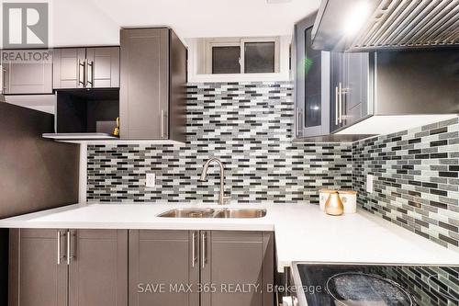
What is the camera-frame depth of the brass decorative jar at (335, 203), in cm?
168.4
